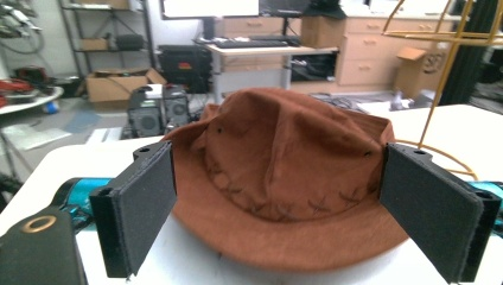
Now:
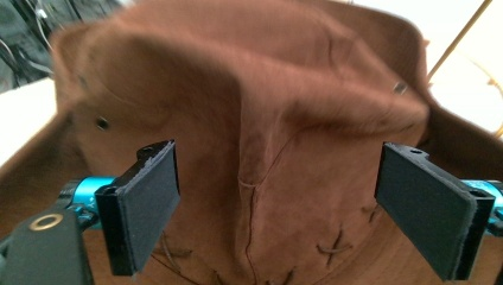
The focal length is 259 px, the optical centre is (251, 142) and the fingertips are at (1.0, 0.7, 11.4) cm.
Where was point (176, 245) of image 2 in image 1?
[235, 186]
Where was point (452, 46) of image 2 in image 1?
[420, 143]
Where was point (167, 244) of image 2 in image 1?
[231, 186]
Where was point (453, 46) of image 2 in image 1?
[421, 143]
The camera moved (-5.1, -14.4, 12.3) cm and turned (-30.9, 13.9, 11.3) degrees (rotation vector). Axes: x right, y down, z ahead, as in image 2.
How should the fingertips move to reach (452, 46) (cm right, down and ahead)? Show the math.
Same point in image 1: (420, 143)
Lens distortion: small
With the camera's turn undone = (420, 143) rotated by (30.9, -13.9, -11.3) degrees = (345, -33)
Parallax in x = 345 - 452 = -107 px
Pixels from centre = 345 - 251 = 94 px
Depth = (focal length · move right - pixels from centre · move ahead) / parallax = (259 · (-5.1) - 94 · 12.3) / (-107) = (-1320.9 - 1156.2) / (-107) = -2477.1 / (-107) = 23.2 cm
Right of the camera ≈ 18.2 cm
Down from the camera ≈ -8.7 cm
Offset = (right, down, depth) - fingertips = (18.2, -8.7, 23.2) - (1.0, 0.7, 11.4) = (17.2, -9.4, 11.8) cm
Between the fingers? no
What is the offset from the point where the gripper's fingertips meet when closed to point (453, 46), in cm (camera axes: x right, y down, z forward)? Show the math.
Same point in image 1: (421, 143)
Lens distortion: small
With the camera's turn undone = (421, 143) rotated by (30.9, -13.9, -11.3) degrees = (346, -33)
Parallax in x = 346 - 453 = -107 px
Pixels from centre = 346 - 251 = 95 px
Depth = (focal length · move right - pixels from centre · move ahead) / parallax = (259 · (-5.1) - 95 · 12.3) / (-107) = (-1320.9 - 1168.5) / (-107) = -2489.4 / (-107) = 23.3 cm
Right of the camera ≈ 18.4 cm
Down from the camera ≈ -8.7 cm
Offset = (right, down, depth) - fingertips = (18.4, -8.7, 23.3) - (1.0, 0.7, 11.4) = (17.4, -9.4, 11.9) cm
Between the fingers? no
